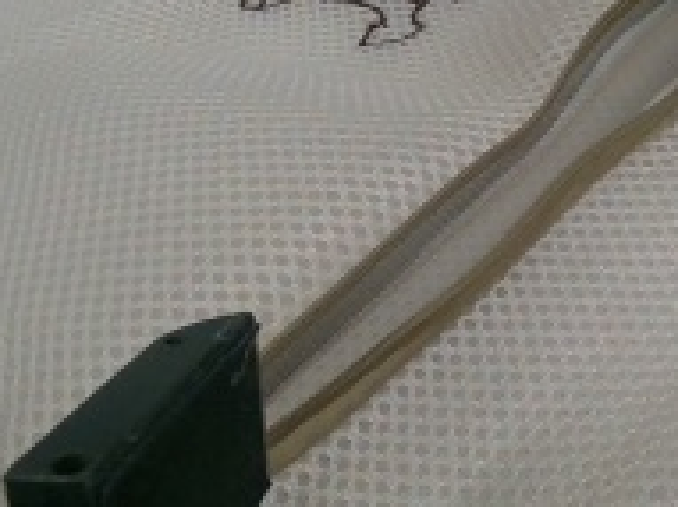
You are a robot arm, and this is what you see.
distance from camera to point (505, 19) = 22 cm.
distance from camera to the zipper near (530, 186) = 18 cm.
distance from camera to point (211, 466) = 9 cm.
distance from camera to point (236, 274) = 17 cm.
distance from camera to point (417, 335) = 16 cm.
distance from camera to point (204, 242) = 18 cm.
